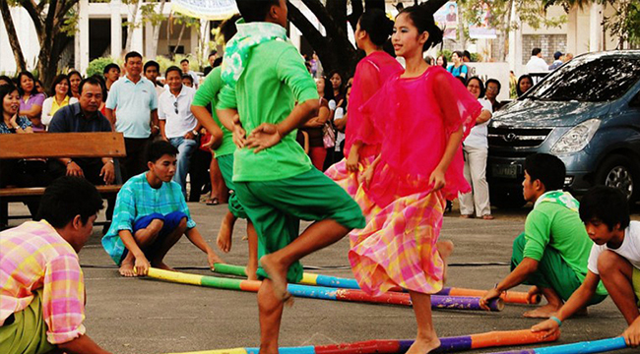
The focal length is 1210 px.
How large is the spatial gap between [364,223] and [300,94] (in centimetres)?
78

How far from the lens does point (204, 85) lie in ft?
27.3

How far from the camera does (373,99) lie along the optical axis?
24.0ft

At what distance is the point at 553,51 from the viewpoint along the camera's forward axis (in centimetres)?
5925

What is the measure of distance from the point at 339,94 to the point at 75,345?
44.6 feet

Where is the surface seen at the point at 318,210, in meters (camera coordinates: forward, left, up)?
(6.02, 0.01, -0.17)

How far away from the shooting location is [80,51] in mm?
57625

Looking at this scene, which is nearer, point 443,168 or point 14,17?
point 443,168

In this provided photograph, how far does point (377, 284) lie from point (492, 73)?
26271 mm

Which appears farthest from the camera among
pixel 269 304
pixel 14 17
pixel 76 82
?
pixel 14 17

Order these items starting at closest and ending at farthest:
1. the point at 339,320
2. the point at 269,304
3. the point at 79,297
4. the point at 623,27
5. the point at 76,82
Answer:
1. the point at 79,297
2. the point at 269,304
3. the point at 339,320
4. the point at 76,82
5. the point at 623,27

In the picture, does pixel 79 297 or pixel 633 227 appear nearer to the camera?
pixel 79 297

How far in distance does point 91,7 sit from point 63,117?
161ft

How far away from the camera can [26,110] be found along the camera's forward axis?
16969 mm

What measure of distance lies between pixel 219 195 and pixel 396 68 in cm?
904

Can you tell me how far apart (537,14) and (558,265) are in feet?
154

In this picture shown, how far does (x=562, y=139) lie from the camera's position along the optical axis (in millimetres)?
14406

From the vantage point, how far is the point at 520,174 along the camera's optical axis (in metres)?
14.7

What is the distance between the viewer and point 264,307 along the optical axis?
19.8ft

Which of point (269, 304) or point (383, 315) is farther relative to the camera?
point (383, 315)

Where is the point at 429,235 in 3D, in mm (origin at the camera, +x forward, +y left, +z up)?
(6848, -621, -331)

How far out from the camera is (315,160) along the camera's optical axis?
17.0 metres

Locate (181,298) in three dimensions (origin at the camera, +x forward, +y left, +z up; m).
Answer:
(8.52, 0.97, -0.86)
